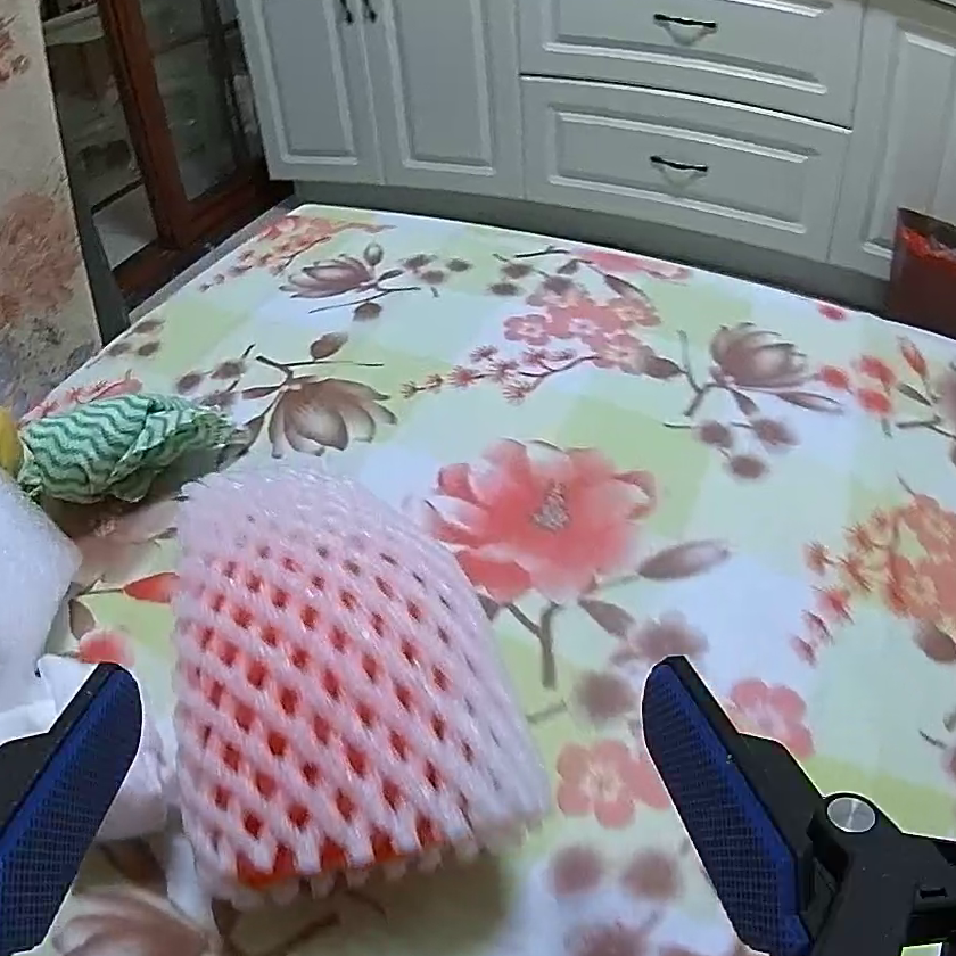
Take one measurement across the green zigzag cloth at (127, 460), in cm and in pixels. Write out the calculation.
Real span ≈ 4.1 cm
Opposite edges: (117, 396), (135, 503)
Span in pixels = √((135 − 117)² + (503 − 396)²) = 109 px
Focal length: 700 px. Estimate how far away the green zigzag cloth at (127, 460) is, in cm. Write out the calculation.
Depth = focal length × real span ÷ span in pixels = 700 × 4.1 ÷ 109 = 26.3 cm
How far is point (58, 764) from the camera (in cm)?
8.4
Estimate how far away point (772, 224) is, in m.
1.290
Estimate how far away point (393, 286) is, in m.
0.351
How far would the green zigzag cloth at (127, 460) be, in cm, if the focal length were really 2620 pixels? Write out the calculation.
Depth = focal length × real span ÷ span in pixels = 2620 × 4.1 ÷ 109 = 98.6 cm
